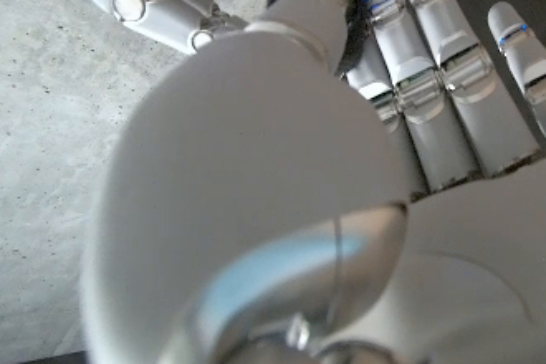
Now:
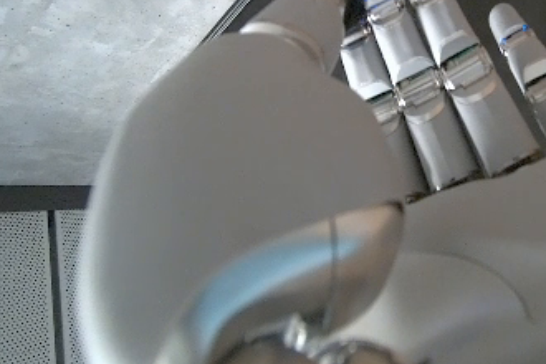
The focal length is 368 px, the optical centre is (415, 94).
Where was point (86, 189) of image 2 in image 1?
hidden
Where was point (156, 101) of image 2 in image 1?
on the gripper
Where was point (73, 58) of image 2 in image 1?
hidden
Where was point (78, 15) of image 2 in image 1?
hidden
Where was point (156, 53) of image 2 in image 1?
hidden
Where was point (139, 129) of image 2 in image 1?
on the gripper
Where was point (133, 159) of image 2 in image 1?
on the gripper
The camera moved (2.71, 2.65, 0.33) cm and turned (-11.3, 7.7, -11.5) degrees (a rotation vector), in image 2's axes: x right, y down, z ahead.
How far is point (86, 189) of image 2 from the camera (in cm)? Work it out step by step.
Same point in image 1: hidden, so can't triangulate
Depth ≈ 121.8 cm
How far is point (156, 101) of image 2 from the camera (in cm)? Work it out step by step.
Same point in image 1: it moves with the camera, so can't triangulate
Depth ≈ 5.8 cm
